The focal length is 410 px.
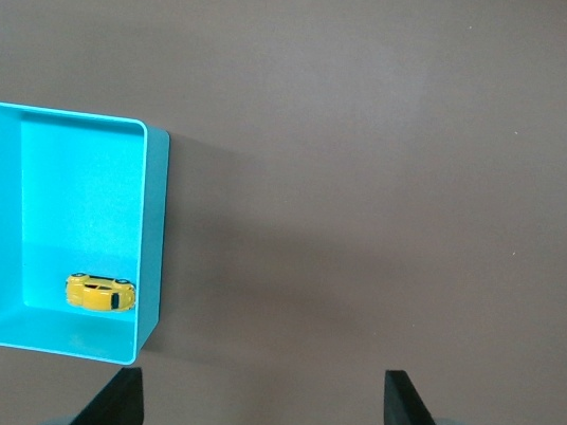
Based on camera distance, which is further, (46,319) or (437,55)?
(46,319)

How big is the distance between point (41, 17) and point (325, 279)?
1.799 feet

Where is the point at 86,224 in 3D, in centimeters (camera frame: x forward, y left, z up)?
(62.4, 29.9, -1.9)

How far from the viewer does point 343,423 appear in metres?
0.646

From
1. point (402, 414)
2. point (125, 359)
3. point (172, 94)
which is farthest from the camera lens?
point (172, 94)

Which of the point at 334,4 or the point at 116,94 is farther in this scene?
the point at 116,94

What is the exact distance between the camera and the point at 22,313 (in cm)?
63.3

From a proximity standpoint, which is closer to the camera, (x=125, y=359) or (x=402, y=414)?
(x=402, y=414)

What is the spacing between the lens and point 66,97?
0.598 m

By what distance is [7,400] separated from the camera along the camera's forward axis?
0.692m

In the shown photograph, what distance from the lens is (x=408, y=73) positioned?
1.818 ft

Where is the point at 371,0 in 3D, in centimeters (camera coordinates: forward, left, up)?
(54.3, -11.7, 28.0)

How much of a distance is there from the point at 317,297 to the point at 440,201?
8.94 inches

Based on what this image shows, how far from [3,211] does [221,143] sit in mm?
330

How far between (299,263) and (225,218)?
0.129 meters

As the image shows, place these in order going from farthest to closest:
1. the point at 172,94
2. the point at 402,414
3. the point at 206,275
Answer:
the point at 206,275
the point at 172,94
the point at 402,414

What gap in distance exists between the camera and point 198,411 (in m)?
0.664

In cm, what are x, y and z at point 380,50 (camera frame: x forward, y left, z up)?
(55.2, -13.0, 21.8)

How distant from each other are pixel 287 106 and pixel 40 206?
402 millimetres

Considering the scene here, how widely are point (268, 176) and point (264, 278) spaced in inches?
6.07

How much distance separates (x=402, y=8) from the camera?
54.2 centimetres

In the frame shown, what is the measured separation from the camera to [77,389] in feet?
2.222

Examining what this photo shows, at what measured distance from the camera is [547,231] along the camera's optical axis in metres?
0.572
